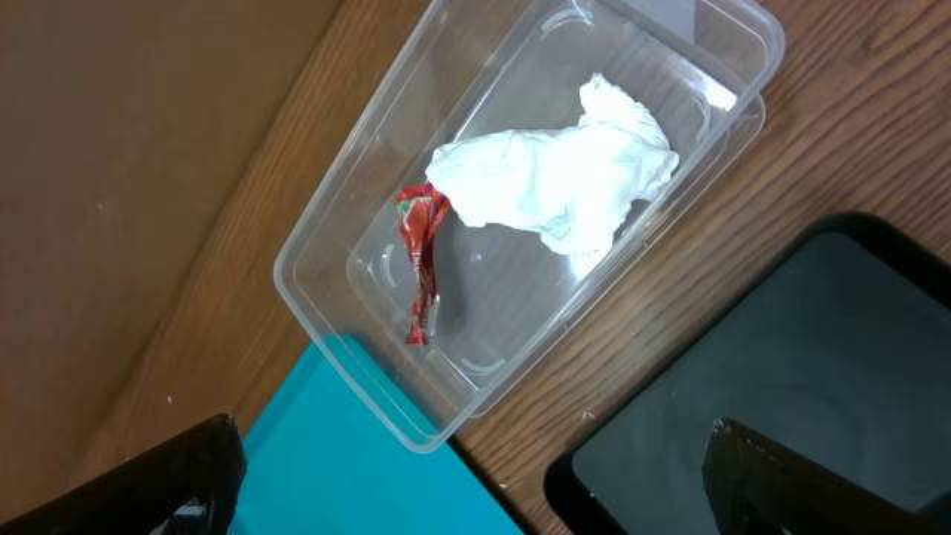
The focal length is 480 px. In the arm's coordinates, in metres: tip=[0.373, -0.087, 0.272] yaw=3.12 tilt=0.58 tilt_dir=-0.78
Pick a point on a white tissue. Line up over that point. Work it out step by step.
White tissue: at (553, 183)
Going straight down, the gripper lands at: (640, 298)
Offset right in the image ≈ -0.055 m
Offset up in the image ≈ 0.082 m
Image right, in the arm's axes = (cos(yaw), sin(yaw)) = (cos(3.12), sin(3.12)) = (-1.000, 0.022)
Image up, in the arm's axes = (-sin(yaw), cos(yaw)) = (-0.022, -1.000)
Move = offset right × image right + offset up × image up = -0.055 × (-1.000, 0.022) + 0.082 × (-0.022, -1.000) = (0.053, -0.083) m
New position = tip + move = (0.373, -0.087) + (0.053, -0.083) = (0.426, -0.170) m
Distance to move = √(0.053² + (-0.083)²) = 0.098 m
Lined up before the move (within 0.02 m)? 0.098 ≥ 0.02, so no
